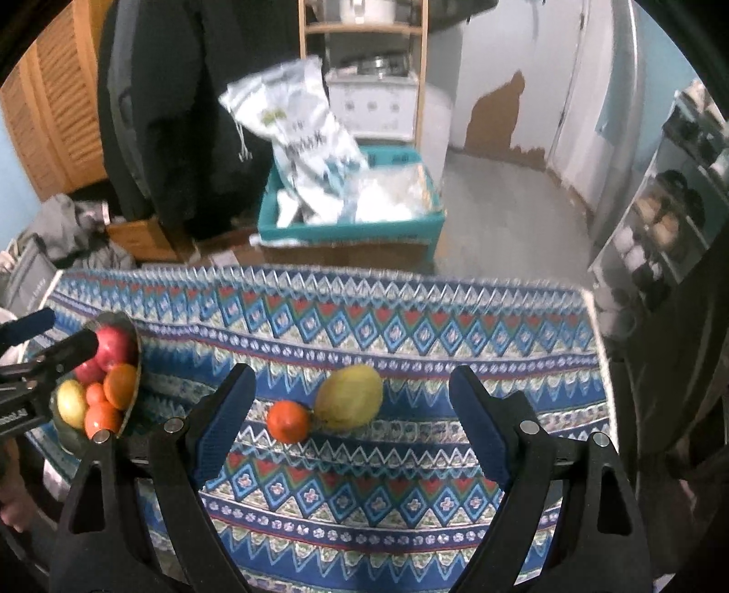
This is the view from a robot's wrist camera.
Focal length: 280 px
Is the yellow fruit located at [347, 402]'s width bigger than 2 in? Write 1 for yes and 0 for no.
1
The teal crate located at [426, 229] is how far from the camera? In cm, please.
About 50.2 cm
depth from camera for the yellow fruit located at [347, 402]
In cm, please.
About 24.8 cm
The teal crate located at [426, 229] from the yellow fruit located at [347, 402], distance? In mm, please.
About 366 mm
